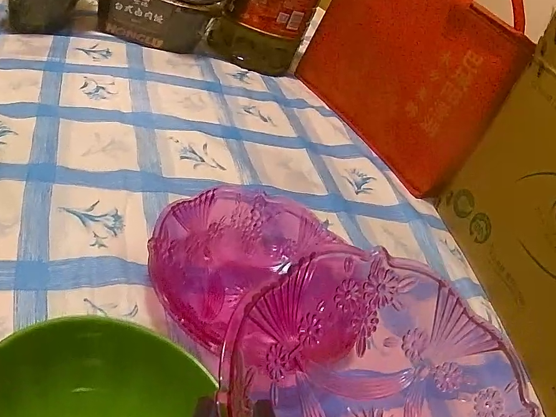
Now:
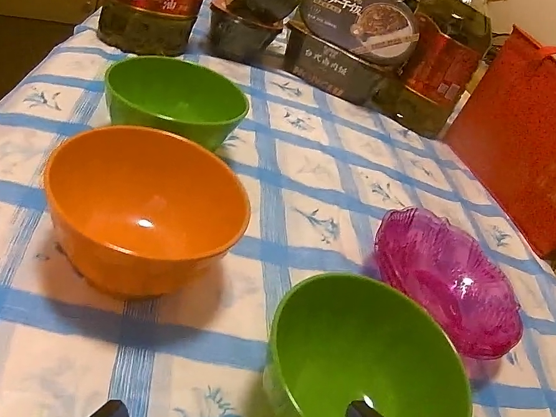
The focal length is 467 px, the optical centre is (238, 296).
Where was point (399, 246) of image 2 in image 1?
[197, 236]
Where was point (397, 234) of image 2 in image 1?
[191, 222]
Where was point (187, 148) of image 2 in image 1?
out of view
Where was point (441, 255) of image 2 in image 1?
[260, 234]
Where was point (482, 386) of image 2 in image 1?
hidden
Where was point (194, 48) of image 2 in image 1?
out of view
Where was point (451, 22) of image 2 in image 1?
out of view
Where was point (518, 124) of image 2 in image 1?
[377, 46]
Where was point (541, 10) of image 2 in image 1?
out of view
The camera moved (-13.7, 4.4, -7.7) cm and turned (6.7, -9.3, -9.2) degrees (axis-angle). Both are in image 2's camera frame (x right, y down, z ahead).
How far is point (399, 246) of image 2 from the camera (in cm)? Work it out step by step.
In image 1: (197, 236)
Lens distortion: too large to triangulate
Depth ≈ 47.0 cm
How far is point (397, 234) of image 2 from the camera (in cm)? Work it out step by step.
In image 1: (191, 222)
Lens distortion: too large to triangulate
Depth ≈ 46.3 cm
